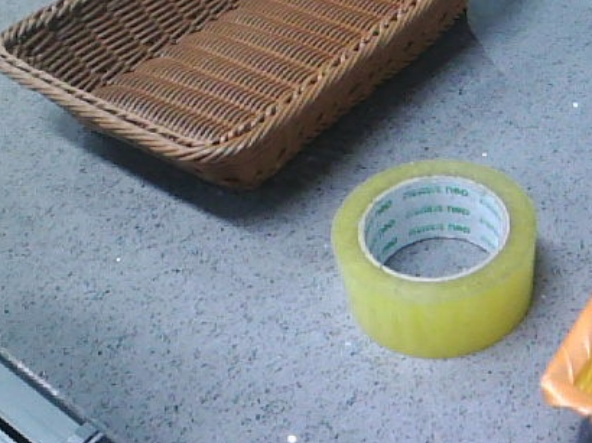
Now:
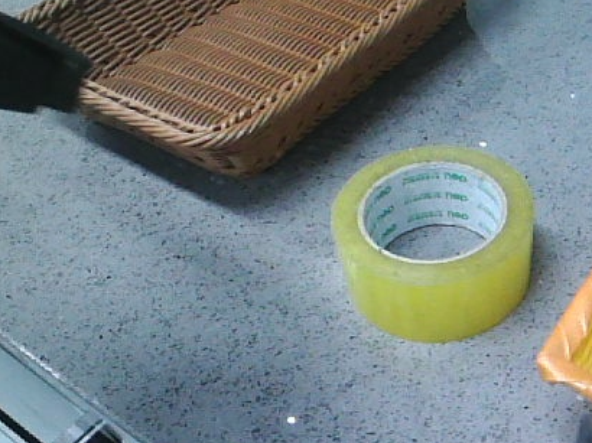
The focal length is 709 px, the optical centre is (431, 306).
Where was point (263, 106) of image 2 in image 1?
[263, 118]
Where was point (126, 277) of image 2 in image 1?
[125, 292]
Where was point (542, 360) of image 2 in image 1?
[545, 384]
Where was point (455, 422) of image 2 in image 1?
[457, 440]
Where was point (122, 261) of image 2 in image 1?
[120, 275]
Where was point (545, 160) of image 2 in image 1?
[547, 171]
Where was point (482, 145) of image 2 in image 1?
[484, 155]
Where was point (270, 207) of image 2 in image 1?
[270, 219]
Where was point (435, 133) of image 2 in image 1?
[436, 143]
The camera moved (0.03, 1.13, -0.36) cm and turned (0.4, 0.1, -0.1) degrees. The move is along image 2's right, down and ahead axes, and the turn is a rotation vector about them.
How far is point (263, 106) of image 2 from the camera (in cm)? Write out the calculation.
In image 1: (263, 118)
Lens distortion: small
Without the rotation = (263, 118) rotated by (-0.4, -0.1, 0.1) degrees = (262, 123)
Parallax in y = 123 - 106 = 17 px
Pixels from centre = 123 - 306 = -183 px
Depth = (focal length * move down - pixels from centre * move ahead) / parallax = (709 * 1.13 - (-183) * (-0.36)) / 17 = (801.17 - 65.88) / 17 = 735.29 / 17 = 43.3 cm
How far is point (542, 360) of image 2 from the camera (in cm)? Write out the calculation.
In image 1: (545, 384)
Lens distortion: small
Without the rotation = (545, 384) rotated by (-0.4, -0.1, 0.1) degrees = (544, 389)
Parallax in y = 389 - 360 = 29 px
Pixels from centre = 389 - 306 = 83 px
Depth = (focal length * move down - pixels from centre * move ahead) / parallax = (709 * 1.13 - 83 * (-0.36)) / 29 = (801.17 - (-29.88)) / 29 = 831.05 / 29 = 28.7 cm
